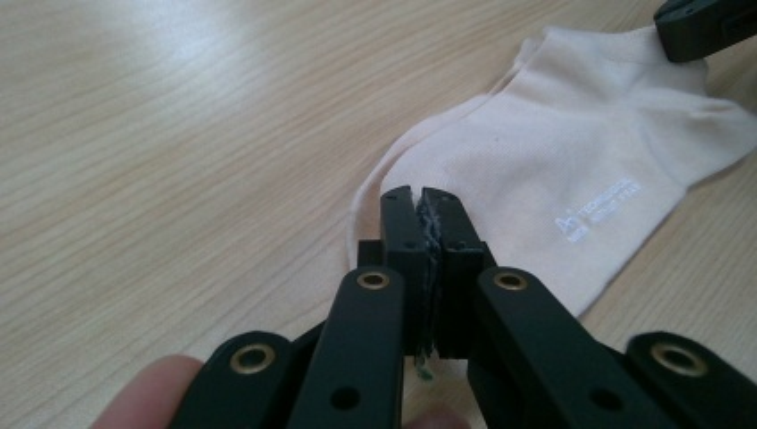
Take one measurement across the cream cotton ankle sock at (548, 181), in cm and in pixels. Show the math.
Actual size ≈ 8.9 cm
Endpoints: (471, 100), (625, 262)
Apparent size = sqrt((625 - 471)^2 + (262 - 100)^2) = 224 px
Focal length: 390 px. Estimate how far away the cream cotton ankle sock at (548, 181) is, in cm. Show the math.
Depth = focal length * actual size / apparent size = 390 * 8.9 / 224 = 15.5 cm
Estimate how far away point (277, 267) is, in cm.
13.2
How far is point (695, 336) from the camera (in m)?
0.131
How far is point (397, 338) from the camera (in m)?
0.059
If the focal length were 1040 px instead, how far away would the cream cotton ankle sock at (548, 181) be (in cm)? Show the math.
Depth = focal length * actual size / apparent size = 1040 * 8.9 / 224 = 41.3 cm
